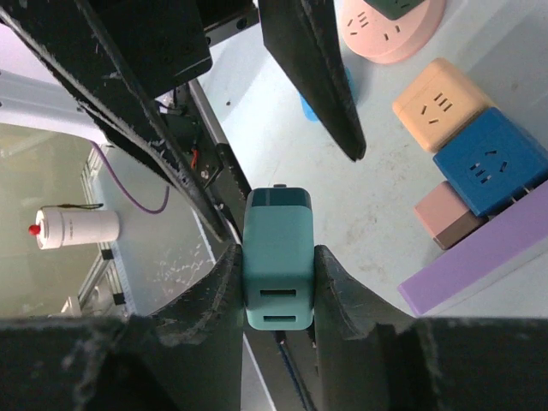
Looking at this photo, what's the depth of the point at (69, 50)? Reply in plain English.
Roughly 108 millimeters from the viewpoint.
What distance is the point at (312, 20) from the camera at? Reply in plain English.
Roughly 128 millimeters from the viewpoint.
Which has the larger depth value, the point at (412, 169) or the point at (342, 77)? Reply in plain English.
The point at (412, 169) is the farther one.
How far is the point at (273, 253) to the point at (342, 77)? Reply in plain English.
Close to 71 millimeters.
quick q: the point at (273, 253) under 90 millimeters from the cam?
No
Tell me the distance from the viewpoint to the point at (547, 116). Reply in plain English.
286 millimeters, roughly.
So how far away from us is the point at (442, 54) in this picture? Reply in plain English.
Roughly 344 millimeters.
